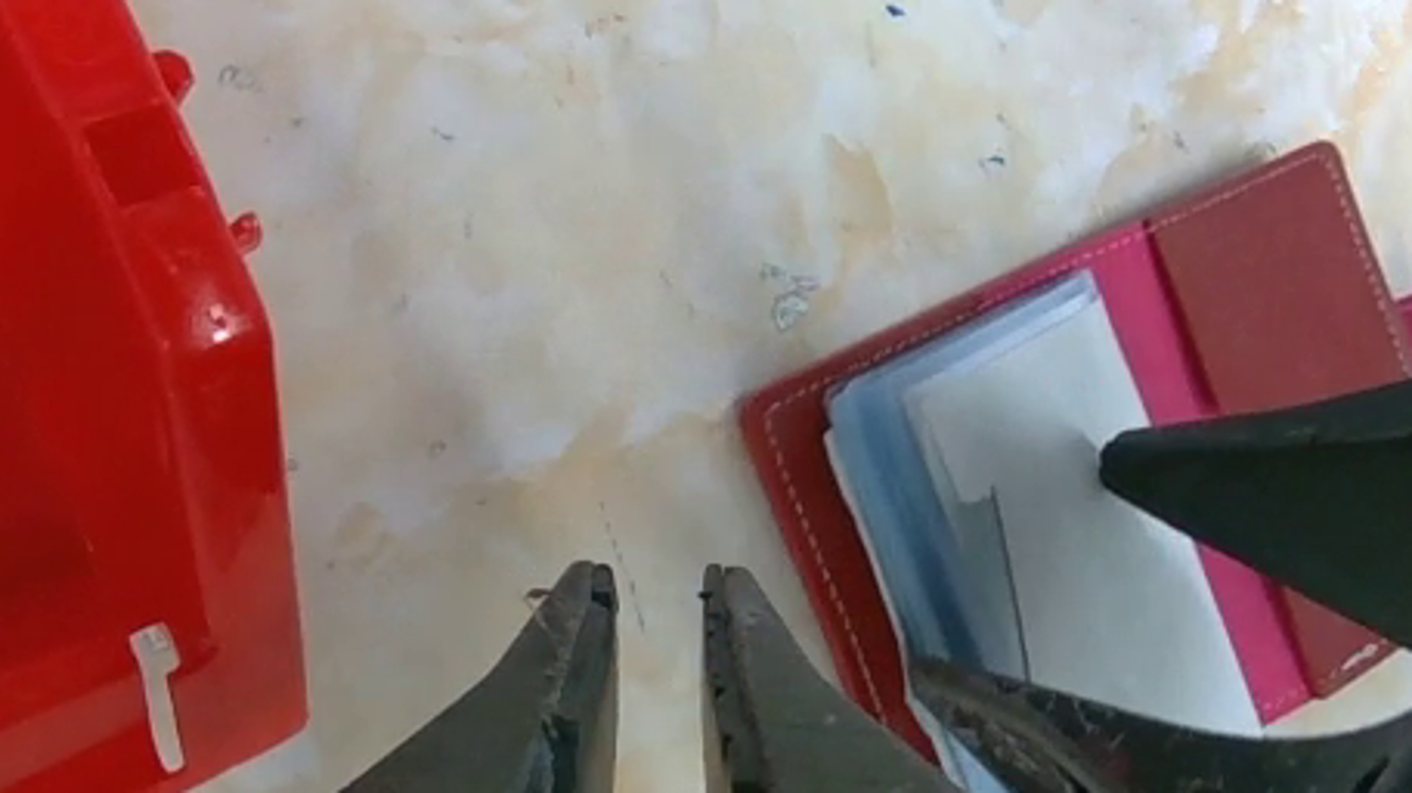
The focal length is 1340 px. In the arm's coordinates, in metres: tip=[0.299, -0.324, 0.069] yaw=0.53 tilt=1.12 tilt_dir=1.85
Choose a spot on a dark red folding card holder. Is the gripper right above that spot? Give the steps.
Dark red folding card holder: pixel (1258, 320)
Spot straight below the gripper: (491, 621)
Offset right in the image ≈ 0.157 m
Offset up in the image ≈ 0.062 m
Image right, in the arm's axes = (cos(yaw), sin(yaw)) = (cos(0.53), sin(0.53)) = (0.863, 0.506)
Image up, in the arm's axes = (-sin(yaw), cos(yaw)) = (-0.506, 0.863)
Move = offset right × image right + offset up × image up = 0.157 × (0.863, 0.506) + 0.062 × (-0.506, 0.863) = (0.104, 0.133) m
Goal = tip + move = (0.299, -0.324) + (0.104, 0.133) = (0.403, -0.191) m
Length of the move = √(0.104² + 0.133²) = 0.169 m
Lined up (within 0.02 m)? 0.169 ≥ 0.02, so no
